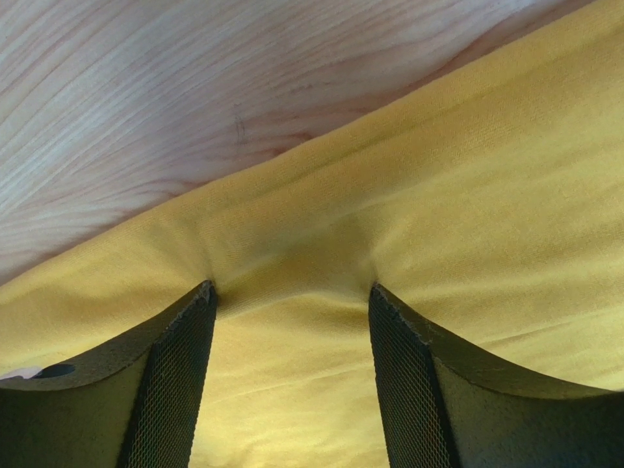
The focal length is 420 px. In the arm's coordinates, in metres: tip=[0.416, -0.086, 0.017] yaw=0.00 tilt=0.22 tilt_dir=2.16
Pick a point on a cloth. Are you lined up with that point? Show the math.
Cloth: pixel (496, 195)
Where the gripper would land: (291, 291)
Error right in the image ≈ 0.057 m
Error up in the image ≈ 0.046 m
Image right, in the arm's axes = (cos(yaw), sin(yaw)) = (cos(0.00), sin(0.00)) = (1.000, 0.000)
Image up, in the arm's axes = (-sin(yaw), cos(yaw)) = (0.000, 1.000)
Move = error right × image right + error up × image up = 0.057 × (1.000, 0.000) + 0.046 × (0.000, 1.000) = (0.057, 0.046) m
Goal = tip + move = (0.416, -0.086) + (0.057, 0.046) = (0.473, -0.040) m
Distance to move = √(0.057² + 0.046²) = 0.073 m
Lined up (within 0.02 m)? 0.073 ≥ 0.02, so no
